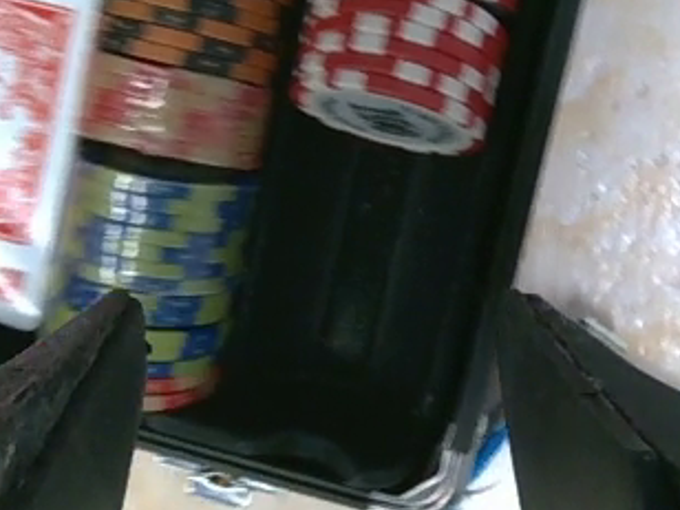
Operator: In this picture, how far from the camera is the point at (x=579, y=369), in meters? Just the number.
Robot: 0.108
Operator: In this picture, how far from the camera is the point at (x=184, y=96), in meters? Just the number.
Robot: 0.182
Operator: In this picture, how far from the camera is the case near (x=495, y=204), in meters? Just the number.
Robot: 0.193
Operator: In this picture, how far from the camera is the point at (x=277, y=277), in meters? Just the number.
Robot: 0.224
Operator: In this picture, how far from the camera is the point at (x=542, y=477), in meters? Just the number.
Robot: 0.122
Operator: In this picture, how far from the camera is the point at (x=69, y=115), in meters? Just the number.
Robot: 0.204
